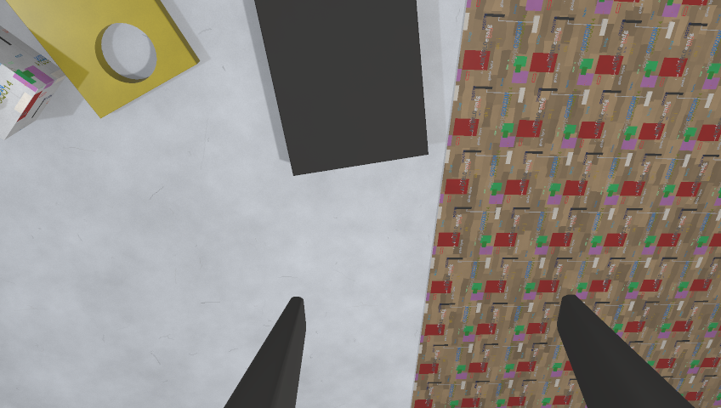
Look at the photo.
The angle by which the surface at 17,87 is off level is 0 deg.
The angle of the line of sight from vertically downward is 28 deg.
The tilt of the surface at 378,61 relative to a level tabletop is 0 deg.
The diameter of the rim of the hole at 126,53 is 1.7 inches.
